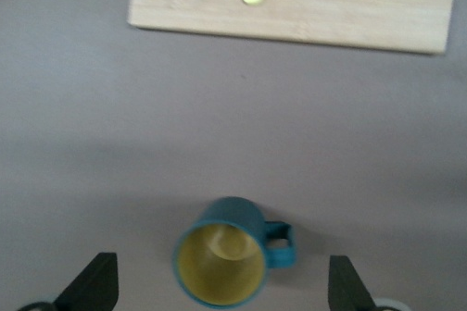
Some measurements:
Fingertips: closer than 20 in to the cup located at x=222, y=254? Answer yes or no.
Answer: yes
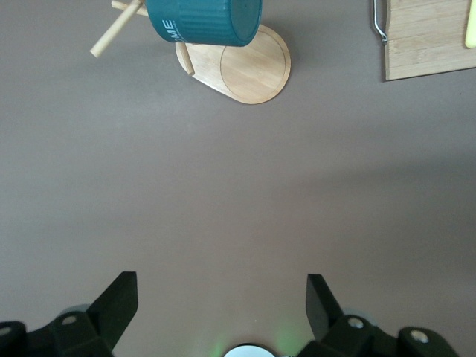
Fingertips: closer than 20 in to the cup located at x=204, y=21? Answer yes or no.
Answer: yes
